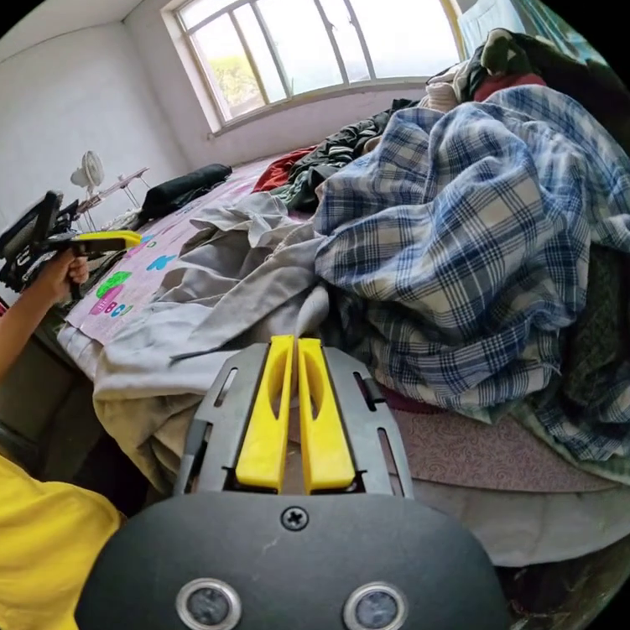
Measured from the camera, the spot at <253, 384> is 8 cm away.
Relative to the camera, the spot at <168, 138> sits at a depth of 183 cm.
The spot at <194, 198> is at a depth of 117 cm.
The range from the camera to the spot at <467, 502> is 10 cm.
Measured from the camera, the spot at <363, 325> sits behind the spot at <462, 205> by 10 cm.
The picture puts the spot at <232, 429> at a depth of 6 cm.
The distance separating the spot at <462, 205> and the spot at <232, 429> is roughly 15 cm.
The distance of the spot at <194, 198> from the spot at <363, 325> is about 139 cm.
